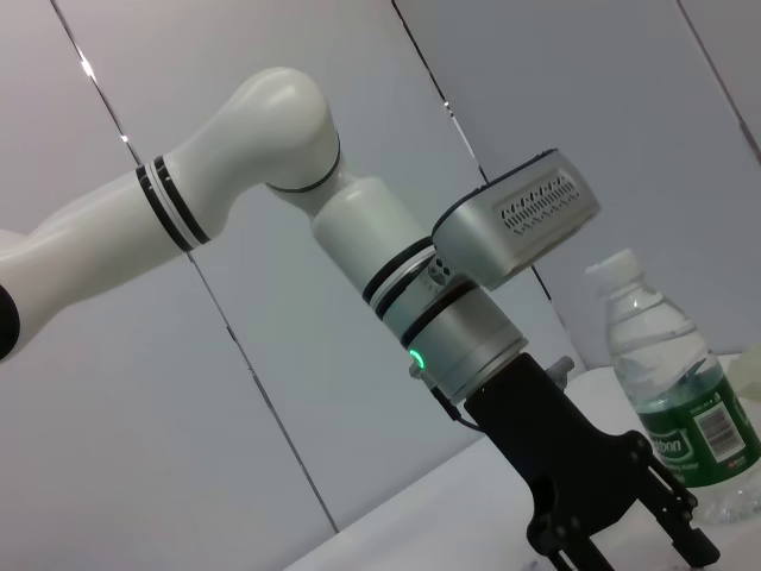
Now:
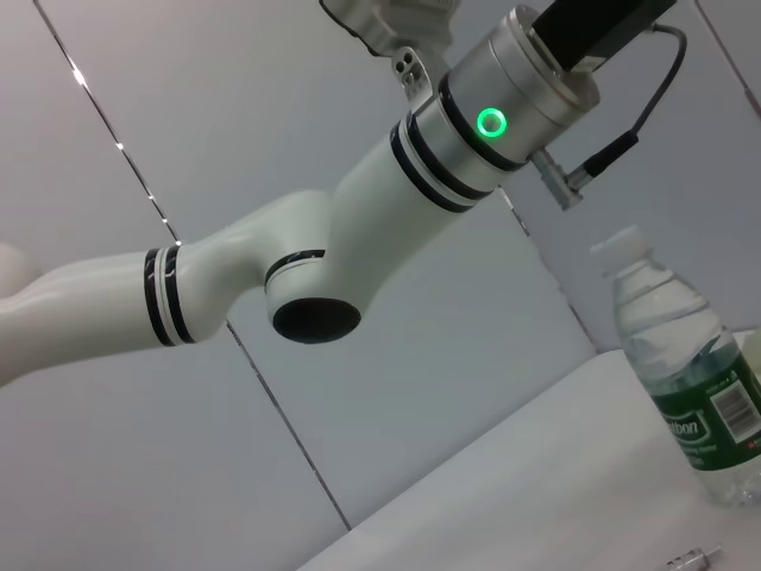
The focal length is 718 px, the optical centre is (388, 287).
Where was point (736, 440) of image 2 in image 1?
[717, 459]
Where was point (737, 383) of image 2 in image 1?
[720, 405]
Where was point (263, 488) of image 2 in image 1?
[253, 487]
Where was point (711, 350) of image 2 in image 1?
[697, 372]
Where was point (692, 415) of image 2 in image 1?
[676, 434]
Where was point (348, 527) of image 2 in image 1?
[336, 530]
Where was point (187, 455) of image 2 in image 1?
[180, 451]
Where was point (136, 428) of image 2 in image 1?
[131, 423]
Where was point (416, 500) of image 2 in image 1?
[404, 505]
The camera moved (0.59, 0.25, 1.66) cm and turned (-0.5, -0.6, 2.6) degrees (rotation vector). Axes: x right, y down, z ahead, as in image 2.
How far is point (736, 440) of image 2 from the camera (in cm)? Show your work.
Match in image 1: (717, 459)
Lens distortion: small
Corrected for the turn = (717, 459) rotated by (0.5, 0.6, -2.6) degrees = (733, 438)
Shift in x = 733 - 736 = -3 px, too small to triangulate
Depth by eye: about 41.6 cm
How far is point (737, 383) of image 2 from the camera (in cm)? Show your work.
Match in image 1: (720, 405)
Lens distortion: small
Corrected for the turn = (720, 405) rotated by (0.5, 0.6, -2.6) degrees = (734, 384)
Shift in x = 734 - 737 = -3 px, too small to triangulate
Depth by eye: about 41.5 cm
